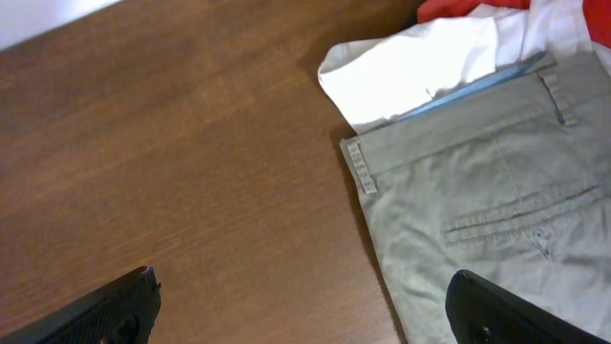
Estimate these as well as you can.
Q1. After going 10 centimeters forward, am I still short of the white cloth at (383, 75)?
A1. yes

Q2. Please state the horizontal and vertical adjustment that aligns the gripper's axis with the white cloth at (383, 75). Use cm. Number only. Positive means left and down.
A2. (-6.8, -3.5)

